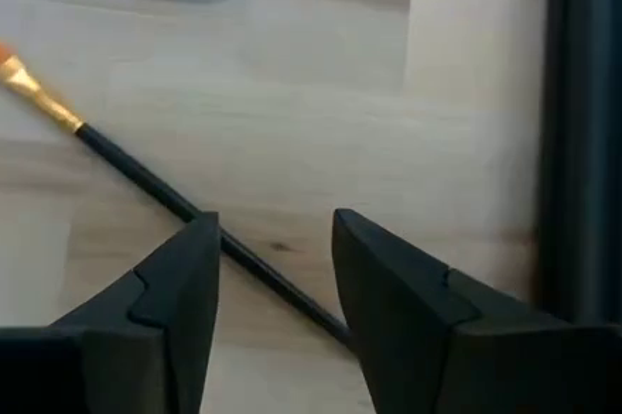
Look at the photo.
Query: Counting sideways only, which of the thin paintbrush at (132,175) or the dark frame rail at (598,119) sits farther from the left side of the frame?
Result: The dark frame rail.
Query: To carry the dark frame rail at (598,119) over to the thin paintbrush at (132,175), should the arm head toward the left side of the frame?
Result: Yes.
